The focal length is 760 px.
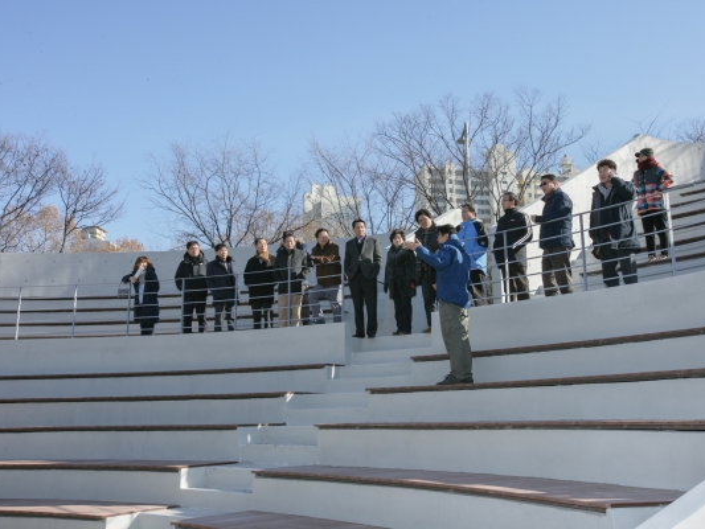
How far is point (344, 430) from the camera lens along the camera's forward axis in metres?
6.24

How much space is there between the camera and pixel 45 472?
7449 millimetres

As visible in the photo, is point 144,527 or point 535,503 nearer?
point 535,503

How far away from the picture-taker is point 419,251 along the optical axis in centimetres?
644

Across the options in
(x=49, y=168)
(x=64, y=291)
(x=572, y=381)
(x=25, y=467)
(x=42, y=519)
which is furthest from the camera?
(x=49, y=168)

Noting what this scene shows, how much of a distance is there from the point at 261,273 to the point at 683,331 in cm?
569

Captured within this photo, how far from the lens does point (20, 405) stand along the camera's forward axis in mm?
9137

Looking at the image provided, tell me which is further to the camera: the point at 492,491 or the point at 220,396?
the point at 220,396

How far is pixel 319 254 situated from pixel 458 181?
43.0 feet

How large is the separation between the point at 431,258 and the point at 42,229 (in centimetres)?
2706

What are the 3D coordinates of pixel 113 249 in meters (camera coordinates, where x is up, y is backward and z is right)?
(0.76, -37.81, -11.90)

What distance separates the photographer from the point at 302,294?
9288 millimetres

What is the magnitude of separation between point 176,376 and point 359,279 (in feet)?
8.51

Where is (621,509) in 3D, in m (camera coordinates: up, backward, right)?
(-1.13, -3.44, 1.23)

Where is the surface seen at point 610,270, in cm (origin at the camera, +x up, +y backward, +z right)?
(-5, -691, 238)

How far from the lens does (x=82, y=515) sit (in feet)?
20.2

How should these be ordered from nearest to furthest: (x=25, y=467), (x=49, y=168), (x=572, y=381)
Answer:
(x=572, y=381)
(x=25, y=467)
(x=49, y=168)

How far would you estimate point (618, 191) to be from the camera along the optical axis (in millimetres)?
6897

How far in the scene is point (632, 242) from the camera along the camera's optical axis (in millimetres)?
6650

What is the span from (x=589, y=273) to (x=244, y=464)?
4.62 meters

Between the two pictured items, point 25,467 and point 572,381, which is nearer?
point 572,381

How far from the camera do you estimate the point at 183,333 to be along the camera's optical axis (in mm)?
9953

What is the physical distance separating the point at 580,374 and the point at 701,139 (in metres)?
25.3
